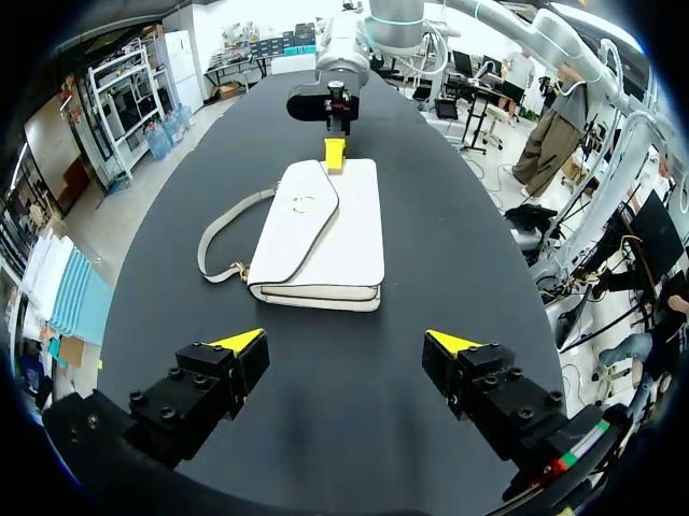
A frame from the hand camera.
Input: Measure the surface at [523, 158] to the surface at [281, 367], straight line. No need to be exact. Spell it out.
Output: one hundred inches
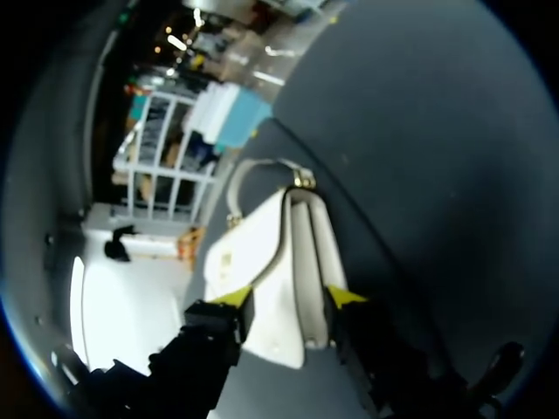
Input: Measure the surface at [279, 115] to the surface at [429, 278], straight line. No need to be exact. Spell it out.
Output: eleven inches
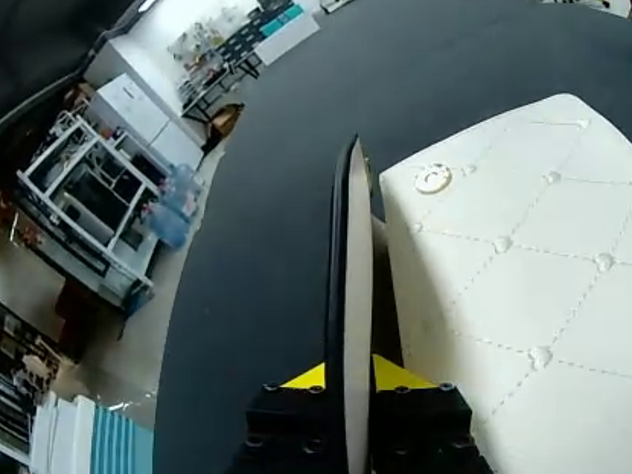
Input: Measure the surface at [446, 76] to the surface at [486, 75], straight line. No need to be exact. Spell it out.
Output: two inches
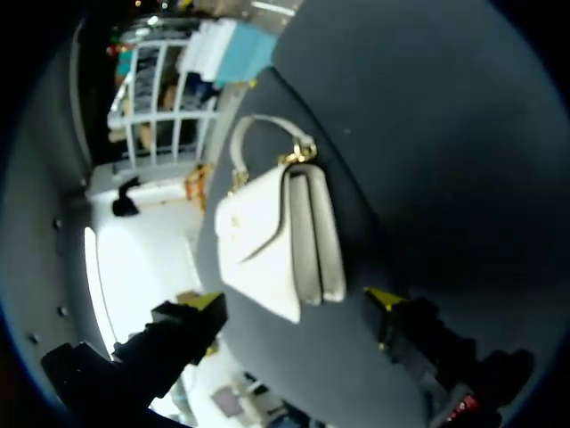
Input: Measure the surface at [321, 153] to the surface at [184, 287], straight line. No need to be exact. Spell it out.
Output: one hundred thirteen inches
